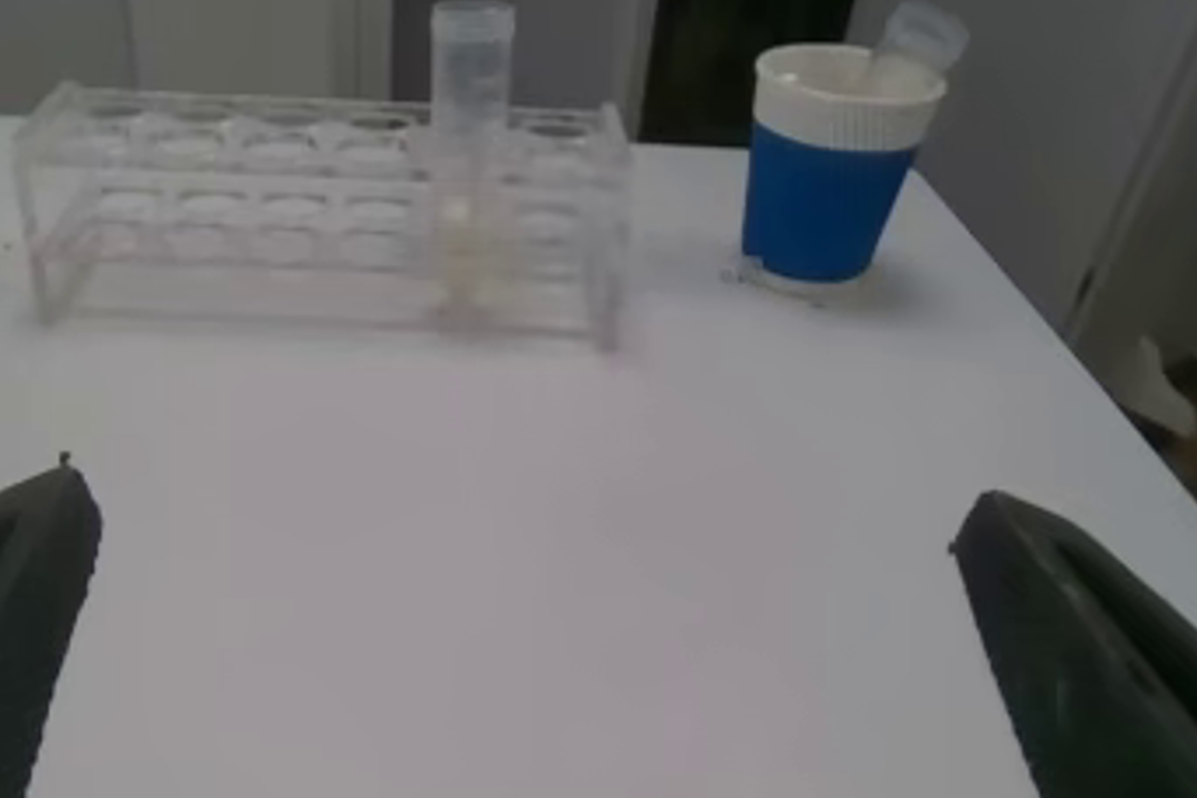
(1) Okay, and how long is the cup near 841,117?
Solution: 10 cm
